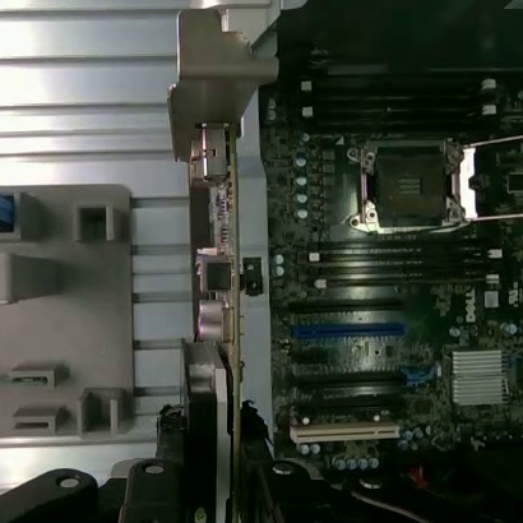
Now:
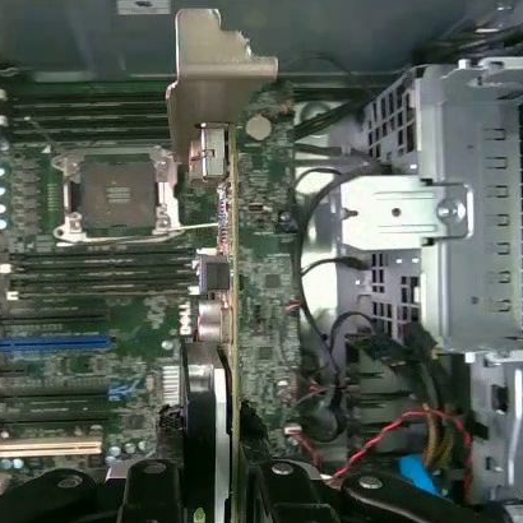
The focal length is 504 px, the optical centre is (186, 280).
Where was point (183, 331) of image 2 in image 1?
[468, 318]
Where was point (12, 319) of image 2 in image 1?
[306, 307]
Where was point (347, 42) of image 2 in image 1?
out of view
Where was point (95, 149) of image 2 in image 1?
[386, 142]
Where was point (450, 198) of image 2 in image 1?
out of view
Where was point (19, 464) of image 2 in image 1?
[317, 450]
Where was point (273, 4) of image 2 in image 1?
out of view
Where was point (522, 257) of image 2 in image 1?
out of view
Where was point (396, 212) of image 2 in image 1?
out of view
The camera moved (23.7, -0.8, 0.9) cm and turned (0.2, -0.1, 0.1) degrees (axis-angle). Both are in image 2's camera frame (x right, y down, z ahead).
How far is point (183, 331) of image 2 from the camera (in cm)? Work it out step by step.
Match in image 1: (468, 318)
Lens distortion: small
With the camera's turn undone = (468, 318) rotated by (-0.2, 0.1, -0.1) degrees = (469, 319)
Parallax in x = 469 - 183 = 286 px
Pixels from centre = 469 - 186 = 283 px
Depth = (focal length * move right - pixels from centre * move ahead) / parallax = (504 * 23.7 - 283 * 0.9) / 286 = (11944.8 - 254.7) / 286 = 11690.1 / 286 = 40.9 cm
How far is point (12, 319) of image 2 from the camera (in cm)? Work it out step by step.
Match in image 1: (306, 307)
Lens distortion: small
With the camera's turn undone = (306, 307) rotated by (-0.2, 0.1, -0.1) degrees = (307, 309)
Parallax in x = 307 - 12 = 295 px
Pixels from centre = 307 - 186 = 121 px
Depth = (focal length * move right - pixels from centre * move ahead) / parallax = (504 * 23.7 - 121 * 0.9) / 295 = (11944.8 - 108.9) / 295 = 11835.9 / 295 = 40.1 cm
